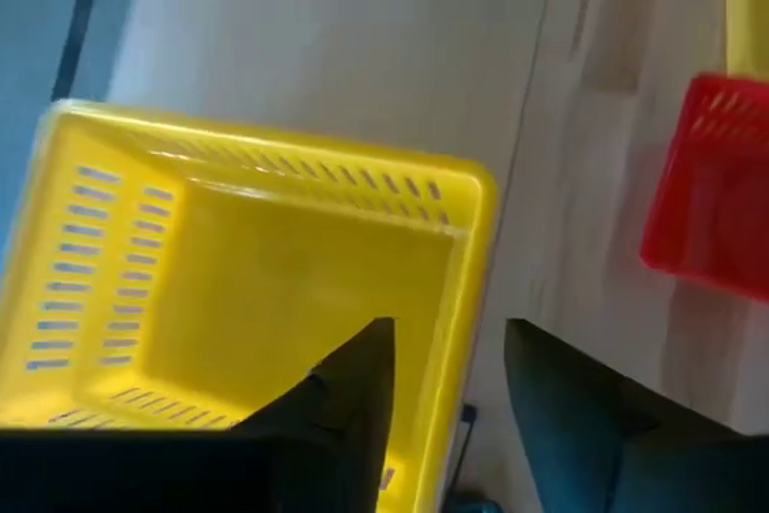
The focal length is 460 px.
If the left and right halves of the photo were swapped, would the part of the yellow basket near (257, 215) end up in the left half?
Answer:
No
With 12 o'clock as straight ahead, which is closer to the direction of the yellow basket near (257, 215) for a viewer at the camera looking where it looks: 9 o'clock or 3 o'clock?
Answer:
9 o'clock
